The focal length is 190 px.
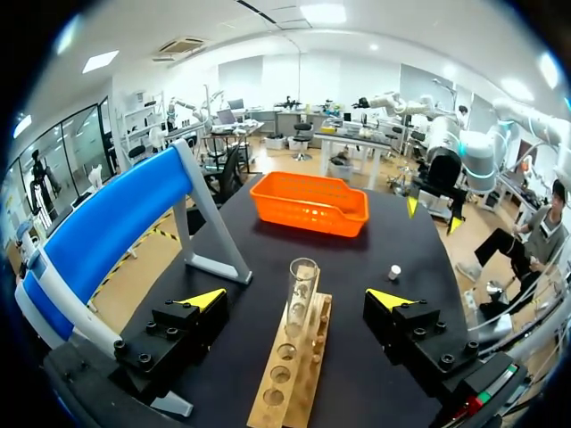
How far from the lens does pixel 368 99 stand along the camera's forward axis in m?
1.344

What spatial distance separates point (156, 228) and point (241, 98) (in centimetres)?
491.8

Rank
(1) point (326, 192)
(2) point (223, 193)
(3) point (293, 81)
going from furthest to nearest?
(3) point (293, 81)
(2) point (223, 193)
(1) point (326, 192)

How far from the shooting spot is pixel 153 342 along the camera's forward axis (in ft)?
0.141

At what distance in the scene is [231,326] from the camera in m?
0.278

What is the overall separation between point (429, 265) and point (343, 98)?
4978mm

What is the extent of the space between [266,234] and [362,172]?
9.204ft

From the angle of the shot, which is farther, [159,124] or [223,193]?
[159,124]

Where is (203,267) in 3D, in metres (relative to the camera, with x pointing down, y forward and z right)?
(0.093, 0.363, -0.193)

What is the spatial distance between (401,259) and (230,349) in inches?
16.34

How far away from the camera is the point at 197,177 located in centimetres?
23.3

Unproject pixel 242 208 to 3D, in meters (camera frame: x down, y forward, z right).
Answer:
(-0.046, 0.560, -0.159)

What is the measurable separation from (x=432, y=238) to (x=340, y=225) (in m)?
0.309

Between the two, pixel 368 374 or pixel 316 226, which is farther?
pixel 316 226

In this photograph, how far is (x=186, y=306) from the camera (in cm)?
6.8

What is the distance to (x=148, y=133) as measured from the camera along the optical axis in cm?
300.9

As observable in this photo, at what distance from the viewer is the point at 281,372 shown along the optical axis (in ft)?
0.605

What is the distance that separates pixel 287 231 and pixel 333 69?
512.1cm

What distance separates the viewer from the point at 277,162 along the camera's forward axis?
300.2 centimetres

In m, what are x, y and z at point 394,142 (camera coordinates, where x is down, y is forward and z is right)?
(-2.058, 4.000, 2.536)

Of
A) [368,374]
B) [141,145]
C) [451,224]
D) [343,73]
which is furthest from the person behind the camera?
[343,73]

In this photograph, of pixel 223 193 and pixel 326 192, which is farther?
pixel 223 193

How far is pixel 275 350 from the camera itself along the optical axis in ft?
0.596
